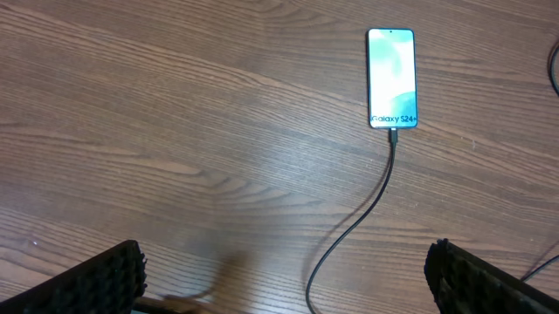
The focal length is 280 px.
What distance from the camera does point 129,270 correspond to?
0.296 feet

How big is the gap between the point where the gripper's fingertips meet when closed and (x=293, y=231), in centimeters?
33.3

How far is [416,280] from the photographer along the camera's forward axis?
16.83 inches

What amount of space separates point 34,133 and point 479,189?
67.2 centimetres

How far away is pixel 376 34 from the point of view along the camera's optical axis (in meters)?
0.437

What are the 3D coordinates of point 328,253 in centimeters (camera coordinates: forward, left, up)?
(42.0, -7.2, -14.2)

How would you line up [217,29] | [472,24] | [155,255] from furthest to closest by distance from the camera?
[472,24] > [217,29] > [155,255]

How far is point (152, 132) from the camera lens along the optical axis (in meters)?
0.413

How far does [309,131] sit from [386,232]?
19.3 centimetres

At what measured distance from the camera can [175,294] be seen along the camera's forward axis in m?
0.398

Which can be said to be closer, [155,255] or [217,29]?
[155,255]

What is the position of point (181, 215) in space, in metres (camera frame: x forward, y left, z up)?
(0.409, 0.143, -0.083)

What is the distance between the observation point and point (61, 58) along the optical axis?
411 mm

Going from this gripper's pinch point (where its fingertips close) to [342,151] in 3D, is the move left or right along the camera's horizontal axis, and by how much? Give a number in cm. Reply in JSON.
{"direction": "right", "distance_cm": 9.6}

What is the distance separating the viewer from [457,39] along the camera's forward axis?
17.98 inches

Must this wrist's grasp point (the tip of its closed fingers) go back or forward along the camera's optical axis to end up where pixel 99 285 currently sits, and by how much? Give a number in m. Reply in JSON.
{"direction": "back", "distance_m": 0.019}

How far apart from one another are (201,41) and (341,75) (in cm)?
21.9

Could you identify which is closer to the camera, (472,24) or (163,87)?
(163,87)

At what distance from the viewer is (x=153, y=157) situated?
41.1cm

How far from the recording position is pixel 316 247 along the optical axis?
1.377ft

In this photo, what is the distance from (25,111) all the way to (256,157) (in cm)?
33.6

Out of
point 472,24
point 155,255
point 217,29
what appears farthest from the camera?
point 472,24

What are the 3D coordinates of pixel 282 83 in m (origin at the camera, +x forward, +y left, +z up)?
(0.431, -0.004, 0.113)

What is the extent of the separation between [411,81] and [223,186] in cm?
32.9

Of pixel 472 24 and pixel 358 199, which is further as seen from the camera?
pixel 472 24

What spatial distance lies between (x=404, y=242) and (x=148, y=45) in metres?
0.487

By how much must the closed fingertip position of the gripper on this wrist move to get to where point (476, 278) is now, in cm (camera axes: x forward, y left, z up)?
(-2.6, -5.0, 0.4)
